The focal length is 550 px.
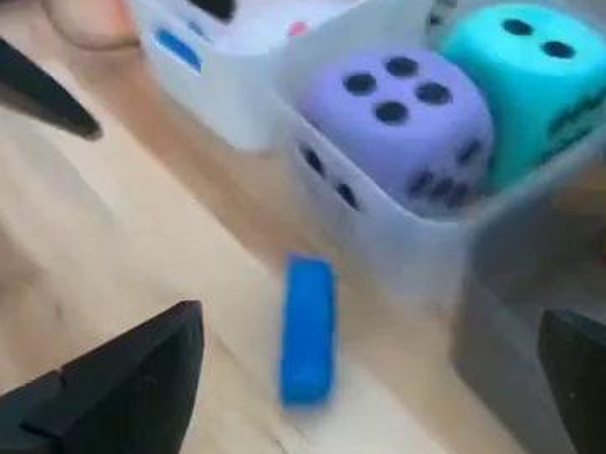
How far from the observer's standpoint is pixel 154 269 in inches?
12.04

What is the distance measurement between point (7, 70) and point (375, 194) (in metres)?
0.14

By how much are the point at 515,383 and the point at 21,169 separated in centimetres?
31.3

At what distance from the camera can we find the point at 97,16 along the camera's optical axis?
0.47m

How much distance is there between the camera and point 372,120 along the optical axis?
25.5cm

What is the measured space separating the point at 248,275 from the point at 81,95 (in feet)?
0.66

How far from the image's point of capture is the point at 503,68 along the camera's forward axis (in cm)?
28.1

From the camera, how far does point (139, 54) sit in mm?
433

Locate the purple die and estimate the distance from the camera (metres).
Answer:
(402, 129), 0.251 metres

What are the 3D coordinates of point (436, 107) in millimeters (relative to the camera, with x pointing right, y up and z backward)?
(63, 57, -260)

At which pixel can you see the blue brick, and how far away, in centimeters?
(308, 328), 24.7 centimeters

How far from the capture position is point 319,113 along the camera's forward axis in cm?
26.6

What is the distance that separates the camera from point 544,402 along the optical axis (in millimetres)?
204

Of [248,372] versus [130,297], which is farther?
[130,297]

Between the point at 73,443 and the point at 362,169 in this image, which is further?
the point at 362,169

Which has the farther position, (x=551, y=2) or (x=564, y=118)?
(x=551, y=2)

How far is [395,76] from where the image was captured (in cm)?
27.4

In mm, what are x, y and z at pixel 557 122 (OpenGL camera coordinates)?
(135, 55, -285)

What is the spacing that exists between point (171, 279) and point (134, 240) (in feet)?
0.12
